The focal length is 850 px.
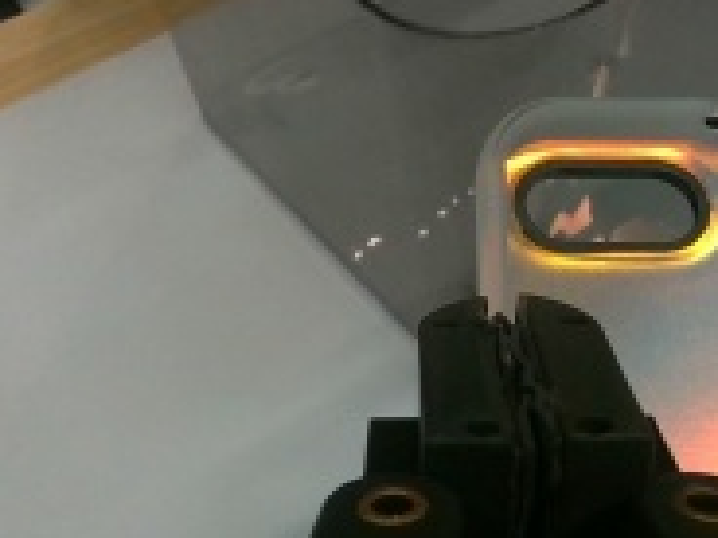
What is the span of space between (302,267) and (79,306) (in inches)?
2.51

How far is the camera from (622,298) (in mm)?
103

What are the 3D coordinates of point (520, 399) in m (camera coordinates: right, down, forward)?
(0.017, 0.013, 0.085)

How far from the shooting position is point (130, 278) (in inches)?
9.82

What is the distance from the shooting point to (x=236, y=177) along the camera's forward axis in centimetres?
27.2

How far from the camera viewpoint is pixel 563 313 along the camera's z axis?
0.094 metres

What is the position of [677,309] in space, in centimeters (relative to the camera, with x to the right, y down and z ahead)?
(3.9, 0.5, 10.1)

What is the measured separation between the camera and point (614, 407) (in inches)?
2.97

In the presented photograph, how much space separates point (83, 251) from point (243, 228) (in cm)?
4.8

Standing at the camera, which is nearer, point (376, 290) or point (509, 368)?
point (509, 368)

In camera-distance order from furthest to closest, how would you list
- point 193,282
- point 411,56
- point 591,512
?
point 193,282 > point 411,56 > point 591,512

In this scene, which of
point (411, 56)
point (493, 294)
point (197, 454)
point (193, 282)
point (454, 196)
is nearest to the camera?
point (493, 294)

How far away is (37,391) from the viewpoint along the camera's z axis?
0.226m

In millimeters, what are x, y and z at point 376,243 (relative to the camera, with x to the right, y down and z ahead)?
(4, -6, 202)

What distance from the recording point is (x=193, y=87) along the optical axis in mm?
280

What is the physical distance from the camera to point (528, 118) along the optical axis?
0.378 ft

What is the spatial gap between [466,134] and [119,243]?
146 millimetres

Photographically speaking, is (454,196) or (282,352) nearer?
(454,196)

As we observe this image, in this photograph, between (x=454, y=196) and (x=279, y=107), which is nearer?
(x=454, y=196)

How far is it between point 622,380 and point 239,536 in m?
0.131

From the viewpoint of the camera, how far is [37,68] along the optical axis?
0.365m

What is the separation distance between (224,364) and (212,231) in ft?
0.163

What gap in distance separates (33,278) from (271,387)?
0.088m
